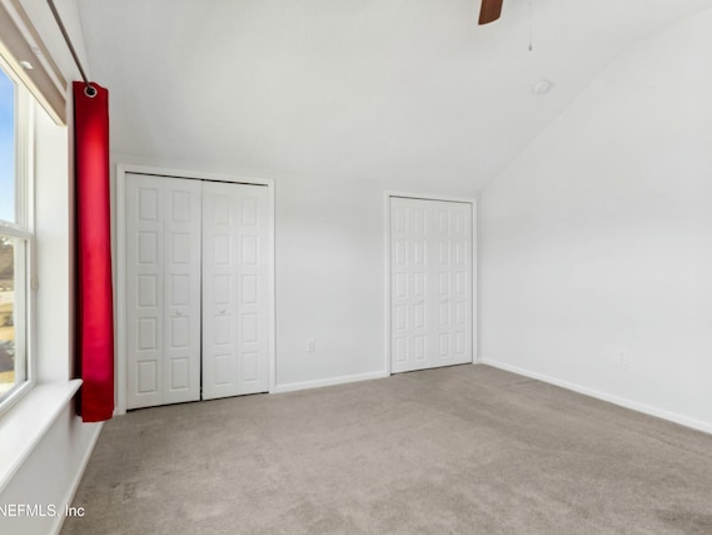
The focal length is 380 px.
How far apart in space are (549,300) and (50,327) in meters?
4.34

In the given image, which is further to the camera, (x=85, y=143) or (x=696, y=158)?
(x=696, y=158)

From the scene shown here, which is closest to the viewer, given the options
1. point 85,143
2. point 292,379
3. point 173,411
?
point 85,143

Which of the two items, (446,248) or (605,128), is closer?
(605,128)

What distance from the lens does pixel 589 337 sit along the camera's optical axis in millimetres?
3791

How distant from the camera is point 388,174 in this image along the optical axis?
4.31 m

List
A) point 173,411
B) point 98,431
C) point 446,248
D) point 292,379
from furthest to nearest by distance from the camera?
1. point 446,248
2. point 292,379
3. point 173,411
4. point 98,431

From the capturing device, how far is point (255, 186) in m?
3.76

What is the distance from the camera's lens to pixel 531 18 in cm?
292

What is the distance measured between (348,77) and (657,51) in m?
2.62

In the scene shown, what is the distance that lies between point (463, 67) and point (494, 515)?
10.5ft

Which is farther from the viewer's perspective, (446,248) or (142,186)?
(446,248)

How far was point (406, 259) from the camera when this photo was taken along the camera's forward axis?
4.55 m

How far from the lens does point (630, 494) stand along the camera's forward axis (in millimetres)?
2120

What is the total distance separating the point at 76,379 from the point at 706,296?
4398mm

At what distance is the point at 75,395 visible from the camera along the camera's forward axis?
6.94ft

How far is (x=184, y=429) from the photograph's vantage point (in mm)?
2908

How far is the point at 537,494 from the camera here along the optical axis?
2107mm

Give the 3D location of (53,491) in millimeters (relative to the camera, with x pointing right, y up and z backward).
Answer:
(-1420, -1049, -1733)

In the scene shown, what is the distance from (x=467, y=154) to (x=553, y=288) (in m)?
1.75

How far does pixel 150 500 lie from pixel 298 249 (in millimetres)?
2434

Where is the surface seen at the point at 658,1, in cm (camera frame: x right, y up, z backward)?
(229, 201, -292)

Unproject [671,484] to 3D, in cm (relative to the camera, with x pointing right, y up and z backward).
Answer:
(182, -125, -223)
